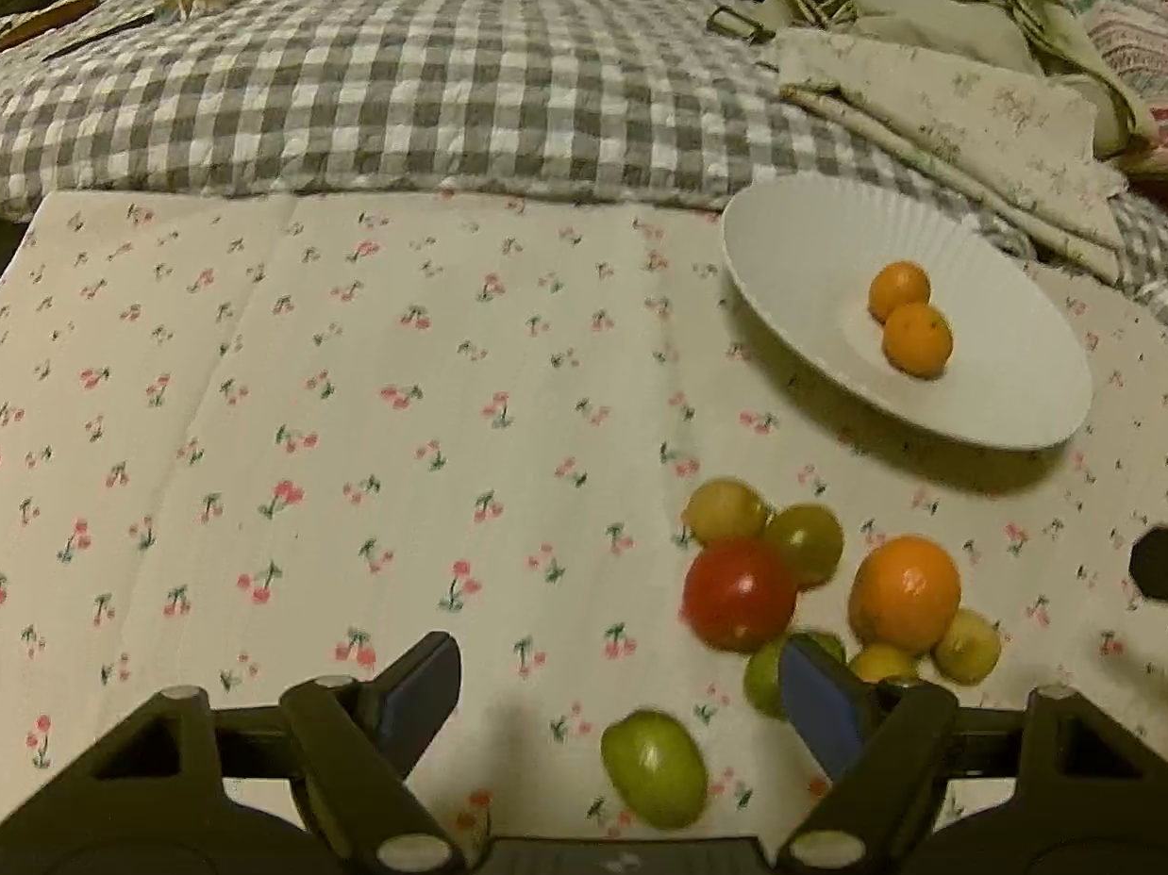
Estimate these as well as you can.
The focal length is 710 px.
The red tomato is roughly 4 cm across.
